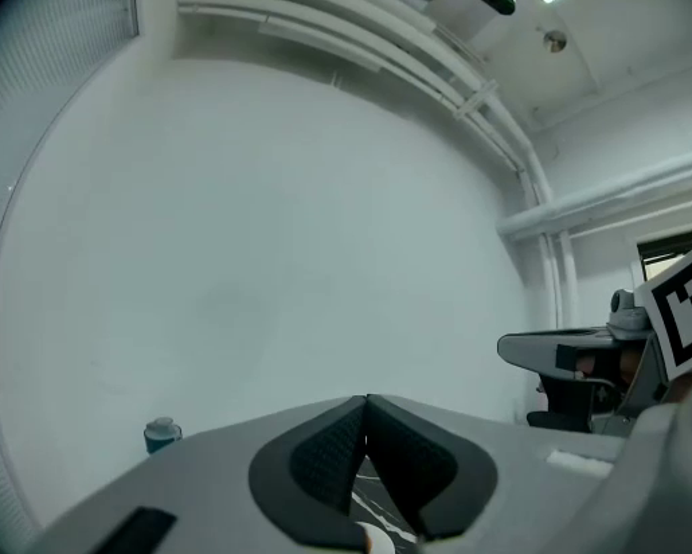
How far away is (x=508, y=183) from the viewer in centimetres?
175.5

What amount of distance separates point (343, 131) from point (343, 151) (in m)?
0.166

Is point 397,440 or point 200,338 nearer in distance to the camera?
point 397,440

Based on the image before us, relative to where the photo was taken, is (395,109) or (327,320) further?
(395,109)

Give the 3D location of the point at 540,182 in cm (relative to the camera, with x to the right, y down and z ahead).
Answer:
(157.8, -82.6, 116.7)

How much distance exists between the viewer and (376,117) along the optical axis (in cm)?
118.7

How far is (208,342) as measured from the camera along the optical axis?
605 millimetres

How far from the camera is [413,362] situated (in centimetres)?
89.4

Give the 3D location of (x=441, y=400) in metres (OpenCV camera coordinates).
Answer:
(0.508, 0.669, 0.913)

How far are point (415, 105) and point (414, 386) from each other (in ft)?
7.088

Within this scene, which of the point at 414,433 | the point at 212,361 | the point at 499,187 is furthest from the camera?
the point at 499,187

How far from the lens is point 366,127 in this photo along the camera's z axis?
1.122 metres

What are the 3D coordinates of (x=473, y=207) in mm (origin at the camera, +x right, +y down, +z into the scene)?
(1016, -578, 1416)

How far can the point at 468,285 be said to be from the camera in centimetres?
118.1

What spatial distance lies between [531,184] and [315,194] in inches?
79.37

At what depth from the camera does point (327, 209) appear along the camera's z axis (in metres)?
0.893

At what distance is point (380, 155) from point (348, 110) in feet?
1.241

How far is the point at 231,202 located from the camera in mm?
738

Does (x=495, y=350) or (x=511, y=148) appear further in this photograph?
(x=511, y=148)

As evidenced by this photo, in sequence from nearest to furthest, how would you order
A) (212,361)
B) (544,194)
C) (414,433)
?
(414,433) → (212,361) → (544,194)

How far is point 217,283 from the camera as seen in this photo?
660 millimetres

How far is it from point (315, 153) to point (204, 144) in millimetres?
510

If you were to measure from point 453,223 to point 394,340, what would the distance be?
0.907m
